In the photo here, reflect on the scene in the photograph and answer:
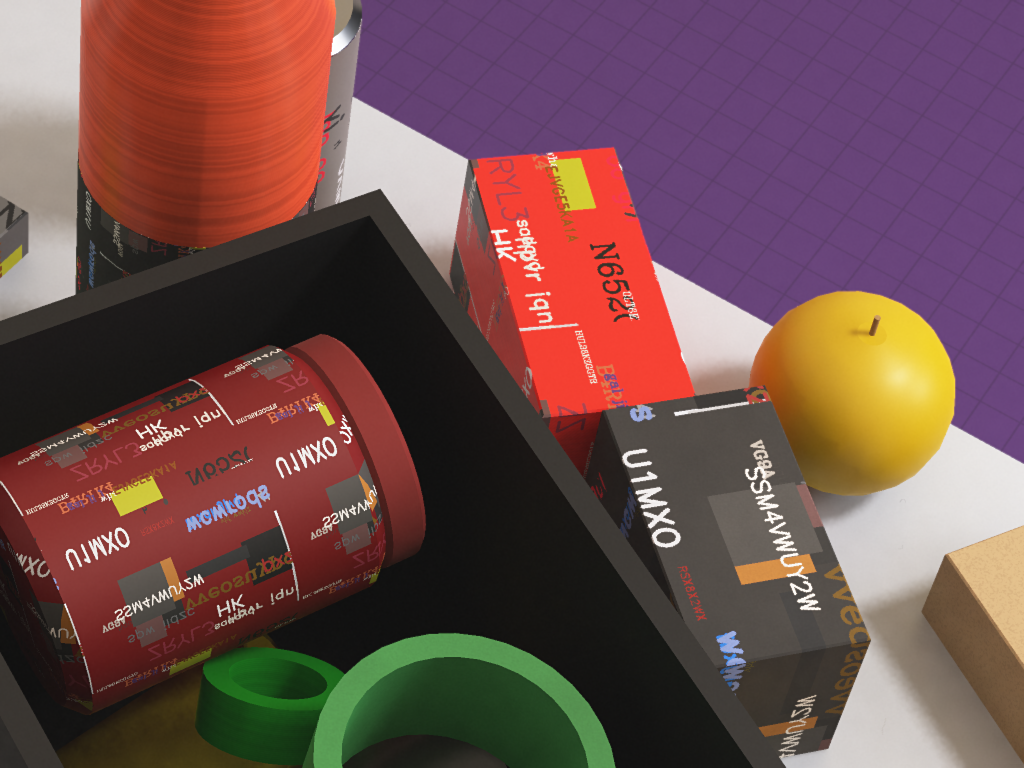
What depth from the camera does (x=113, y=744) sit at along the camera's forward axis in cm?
102.3

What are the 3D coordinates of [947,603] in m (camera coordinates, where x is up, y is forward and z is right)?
(-0.086, 1.188, 0.171)

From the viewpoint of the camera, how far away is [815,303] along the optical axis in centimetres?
121.5

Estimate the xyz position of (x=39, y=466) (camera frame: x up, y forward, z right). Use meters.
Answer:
(-0.026, 0.935, -0.147)

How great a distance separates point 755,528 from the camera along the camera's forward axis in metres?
1.128

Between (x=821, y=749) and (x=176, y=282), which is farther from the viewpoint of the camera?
(x=821, y=749)

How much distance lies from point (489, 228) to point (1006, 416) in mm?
1107

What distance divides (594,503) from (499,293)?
26.6cm

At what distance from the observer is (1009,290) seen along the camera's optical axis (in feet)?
7.628

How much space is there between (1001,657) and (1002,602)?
21 mm

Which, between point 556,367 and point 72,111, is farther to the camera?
point 72,111

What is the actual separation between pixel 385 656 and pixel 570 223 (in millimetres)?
338

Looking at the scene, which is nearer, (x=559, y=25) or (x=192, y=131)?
(x=192, y=131)

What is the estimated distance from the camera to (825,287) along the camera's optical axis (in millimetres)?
2303

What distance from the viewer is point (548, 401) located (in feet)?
3.801

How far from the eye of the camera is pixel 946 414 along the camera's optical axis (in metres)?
1.206

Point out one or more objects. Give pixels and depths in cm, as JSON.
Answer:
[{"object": "box", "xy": [737, 553], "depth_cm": 112.0}]

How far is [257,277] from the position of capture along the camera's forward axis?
100.4 centimetres
